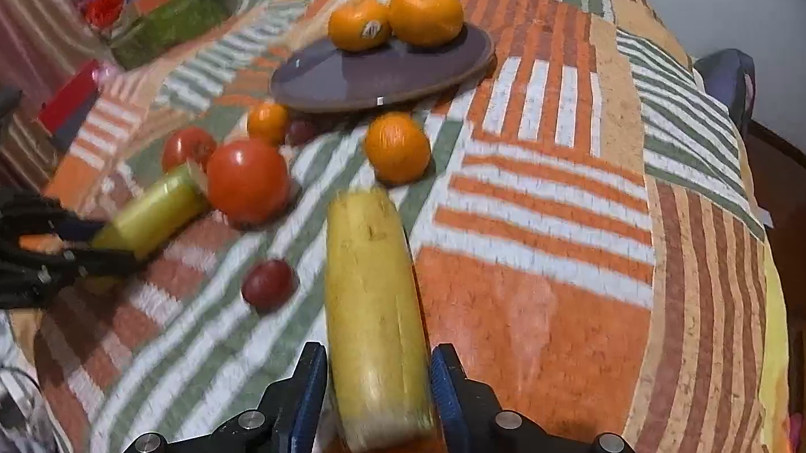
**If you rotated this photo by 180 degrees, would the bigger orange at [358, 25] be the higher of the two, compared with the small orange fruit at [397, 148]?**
no

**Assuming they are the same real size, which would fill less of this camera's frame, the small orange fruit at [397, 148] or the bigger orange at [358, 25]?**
the bigger orange

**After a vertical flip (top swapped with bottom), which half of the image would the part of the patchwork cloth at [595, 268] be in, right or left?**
right

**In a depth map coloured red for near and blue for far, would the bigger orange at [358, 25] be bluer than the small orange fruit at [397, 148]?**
yes

